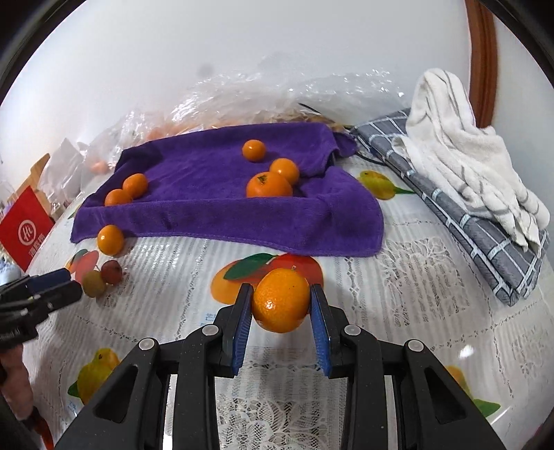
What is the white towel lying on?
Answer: A dark checkered cloth
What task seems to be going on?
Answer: The gripper seems to be moving round fruit on a table.
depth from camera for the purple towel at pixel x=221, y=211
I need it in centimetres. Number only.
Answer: 17.0
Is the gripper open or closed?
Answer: Closed around an orange fruit
